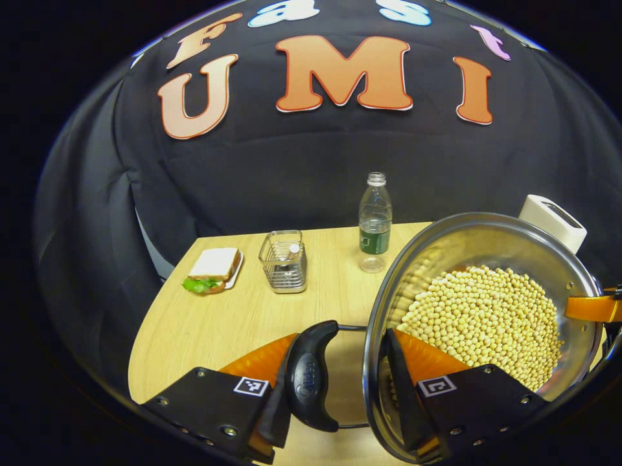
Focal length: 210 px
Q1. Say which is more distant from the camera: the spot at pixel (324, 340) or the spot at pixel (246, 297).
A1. the spot at pixel (246, 297)

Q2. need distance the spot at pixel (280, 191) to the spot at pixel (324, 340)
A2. 0.547 meters

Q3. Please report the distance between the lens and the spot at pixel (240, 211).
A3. 0.666 meters

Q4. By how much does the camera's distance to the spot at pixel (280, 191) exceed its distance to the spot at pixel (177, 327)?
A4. 0.281 meters

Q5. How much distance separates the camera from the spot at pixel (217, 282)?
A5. 0.407 meters

